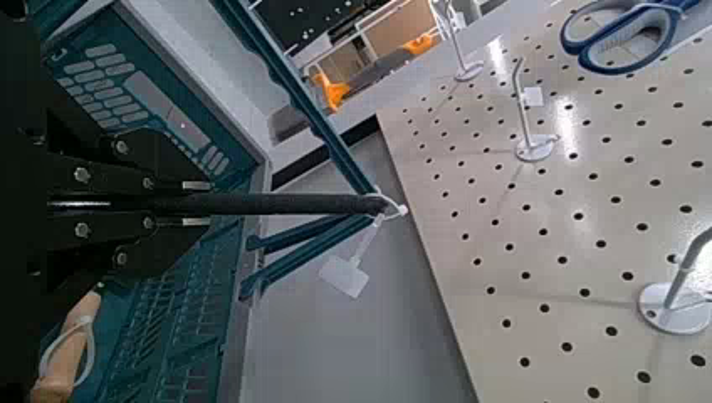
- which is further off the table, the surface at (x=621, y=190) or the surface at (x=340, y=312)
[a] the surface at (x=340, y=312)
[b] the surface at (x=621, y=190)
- [b]
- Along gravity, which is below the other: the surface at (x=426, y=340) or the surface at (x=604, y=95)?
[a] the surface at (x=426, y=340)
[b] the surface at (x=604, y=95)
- [a]
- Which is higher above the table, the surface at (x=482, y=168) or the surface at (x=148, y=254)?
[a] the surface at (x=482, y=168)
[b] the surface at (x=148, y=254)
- [b]
